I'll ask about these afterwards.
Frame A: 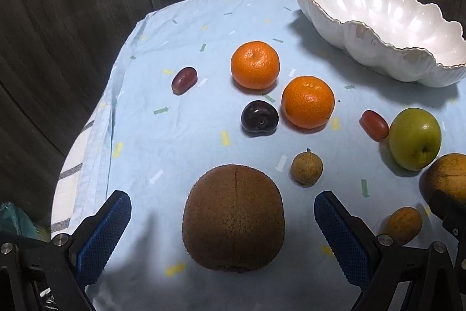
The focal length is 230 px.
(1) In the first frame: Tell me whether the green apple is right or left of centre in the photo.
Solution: right
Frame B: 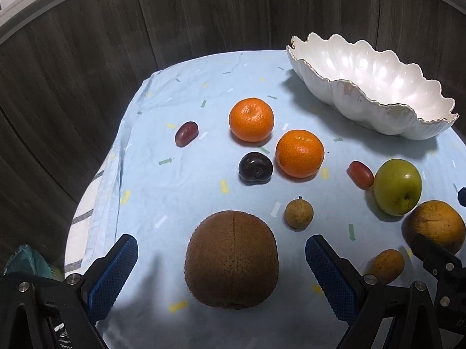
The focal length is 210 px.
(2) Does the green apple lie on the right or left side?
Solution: right
